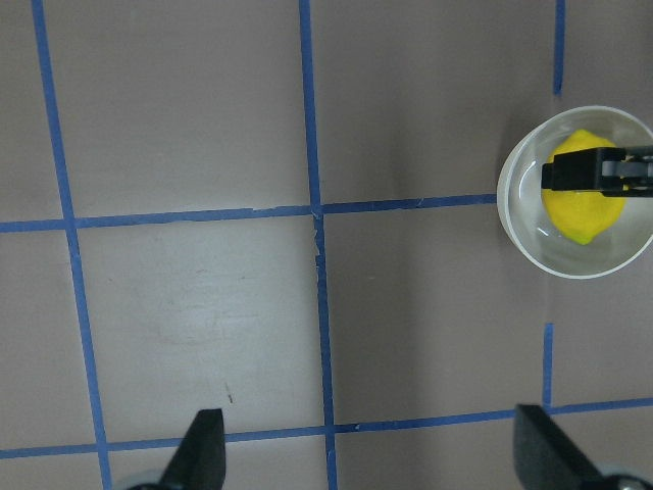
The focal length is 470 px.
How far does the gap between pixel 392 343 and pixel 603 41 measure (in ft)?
1.191

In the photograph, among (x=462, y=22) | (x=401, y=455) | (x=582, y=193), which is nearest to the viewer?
(x=582, y=193)

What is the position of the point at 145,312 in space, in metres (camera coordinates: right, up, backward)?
(-0.184, -0.066, -0.475)

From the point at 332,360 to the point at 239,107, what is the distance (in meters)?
0.270

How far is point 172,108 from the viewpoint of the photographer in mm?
443

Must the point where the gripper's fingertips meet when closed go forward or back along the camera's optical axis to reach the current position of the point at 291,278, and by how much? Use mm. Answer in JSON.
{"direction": "forward", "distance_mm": 317}

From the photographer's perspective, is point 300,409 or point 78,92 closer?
point 78,92

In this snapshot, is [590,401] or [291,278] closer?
[291,278]

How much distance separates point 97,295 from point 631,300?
554 millimetres

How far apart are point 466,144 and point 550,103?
0.299 feet

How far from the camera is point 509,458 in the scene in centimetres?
52.8

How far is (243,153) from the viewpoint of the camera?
1.489ft

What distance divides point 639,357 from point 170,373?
19.83 inches

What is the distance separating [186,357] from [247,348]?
6.3cm

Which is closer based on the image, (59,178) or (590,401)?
(59,178)

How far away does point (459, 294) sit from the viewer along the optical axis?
0.492m

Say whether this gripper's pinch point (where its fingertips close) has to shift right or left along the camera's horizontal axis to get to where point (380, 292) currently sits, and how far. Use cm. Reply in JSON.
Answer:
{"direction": "right", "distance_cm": 4.0}

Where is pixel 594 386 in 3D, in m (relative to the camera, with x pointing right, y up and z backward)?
(0.292, -0.153, -0.519)

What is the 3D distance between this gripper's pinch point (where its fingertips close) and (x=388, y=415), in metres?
0.375

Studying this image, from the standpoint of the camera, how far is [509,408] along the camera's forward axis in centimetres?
51.8

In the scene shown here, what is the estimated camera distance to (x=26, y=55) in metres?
0.427

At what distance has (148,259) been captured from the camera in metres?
0.466

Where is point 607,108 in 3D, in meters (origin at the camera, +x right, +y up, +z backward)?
(0.230, 0.114, -0.390)

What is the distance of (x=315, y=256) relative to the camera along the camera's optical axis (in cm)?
47.6

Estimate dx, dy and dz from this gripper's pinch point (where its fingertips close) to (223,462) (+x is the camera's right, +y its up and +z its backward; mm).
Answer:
(-45, -9, 14)

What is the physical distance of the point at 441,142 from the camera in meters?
0.464

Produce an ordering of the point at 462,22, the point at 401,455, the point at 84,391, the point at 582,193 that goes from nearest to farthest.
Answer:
1. the point at 582,193
2. the point at 462,22
3. the point at 84,391
4. the point at 401,455
